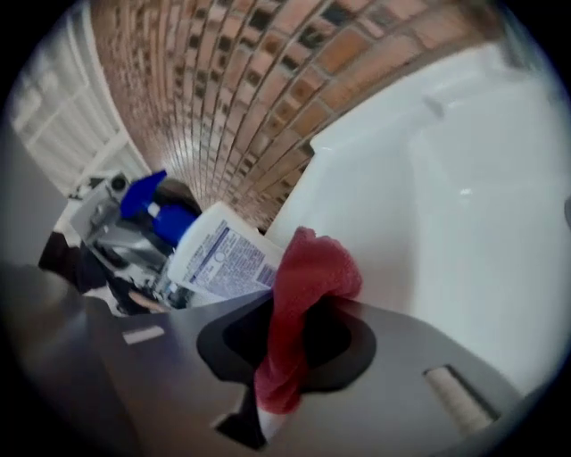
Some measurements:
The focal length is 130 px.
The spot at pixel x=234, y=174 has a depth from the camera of 697 mm.
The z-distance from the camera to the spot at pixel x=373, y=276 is 97 mm.
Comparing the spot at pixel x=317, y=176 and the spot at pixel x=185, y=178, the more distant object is the spot at pixel x=185, y=178.
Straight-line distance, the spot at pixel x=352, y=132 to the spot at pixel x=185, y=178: 1545 mm.
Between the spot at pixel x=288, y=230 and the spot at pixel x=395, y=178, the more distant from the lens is the spot at pixel x=288, y=230.
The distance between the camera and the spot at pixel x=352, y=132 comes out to 241 mm.
